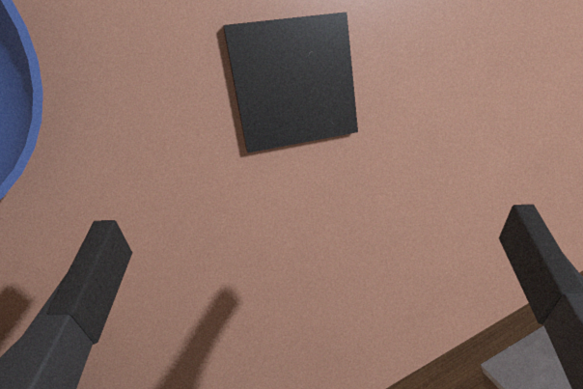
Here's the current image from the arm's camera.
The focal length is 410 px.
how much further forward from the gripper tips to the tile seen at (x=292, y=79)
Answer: Along the gripper's pointing direction, the tile seen at (x=292, y=79) lies ahead of the fingertips by 10.7 centimeters.
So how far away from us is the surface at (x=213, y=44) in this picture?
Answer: Looking through the camera, the surface at (x=213, y=44) is about 18.2 centimeters away.
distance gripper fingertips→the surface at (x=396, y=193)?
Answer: The surface at (x=396, y=193) lies roughly 13.6 centimeters from the fingertips.
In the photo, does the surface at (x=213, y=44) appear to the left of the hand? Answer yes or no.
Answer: Yes.
